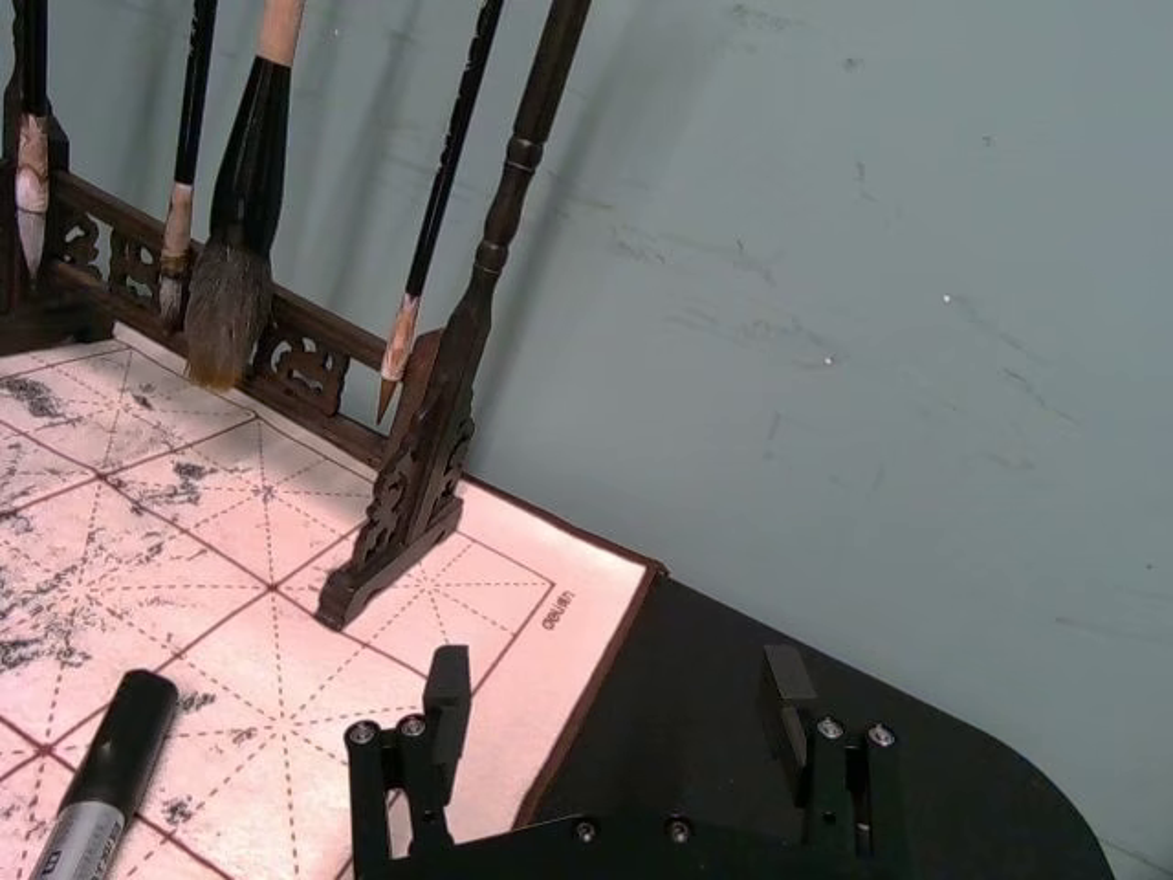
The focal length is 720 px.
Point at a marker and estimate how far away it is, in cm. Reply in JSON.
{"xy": [101, 778], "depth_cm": 20.8}
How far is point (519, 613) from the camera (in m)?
0.355
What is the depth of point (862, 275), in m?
0.359
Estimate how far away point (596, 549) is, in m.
0.426
